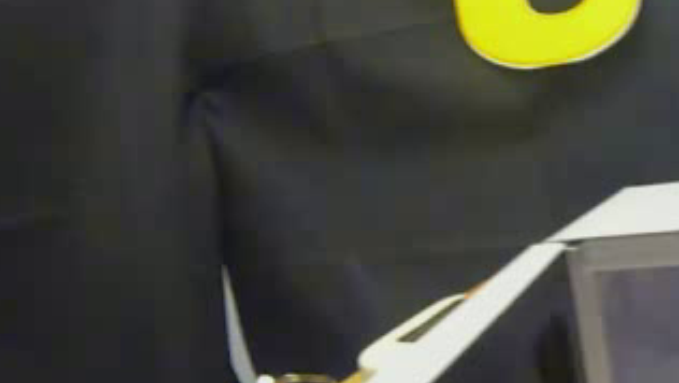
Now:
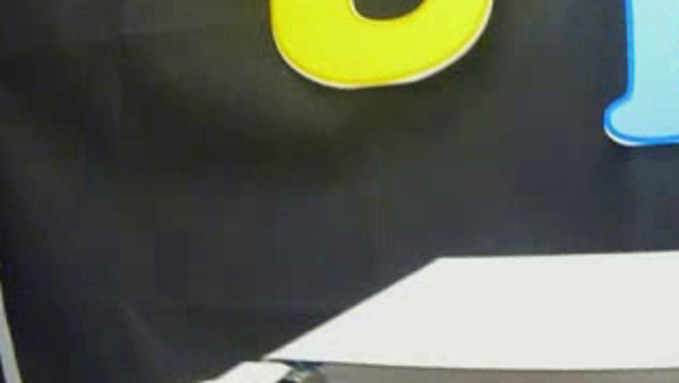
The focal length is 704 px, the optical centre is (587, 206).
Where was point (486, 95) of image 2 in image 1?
[642, 66]
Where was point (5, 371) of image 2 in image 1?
[230, 336]
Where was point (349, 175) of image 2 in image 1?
[540, 138]
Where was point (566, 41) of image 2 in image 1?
out of view
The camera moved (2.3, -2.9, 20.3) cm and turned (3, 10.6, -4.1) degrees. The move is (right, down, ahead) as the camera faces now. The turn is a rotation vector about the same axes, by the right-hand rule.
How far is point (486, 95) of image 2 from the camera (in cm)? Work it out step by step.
Match in image 1: (642, 66)
Lens distortion: too large to triangulate
Depth ≈ 71.0 cm
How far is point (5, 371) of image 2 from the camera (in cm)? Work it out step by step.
Match in image 1: (230, 336)
Lens distortion: too large to triangulate
Depth ≈ 72.3 cm
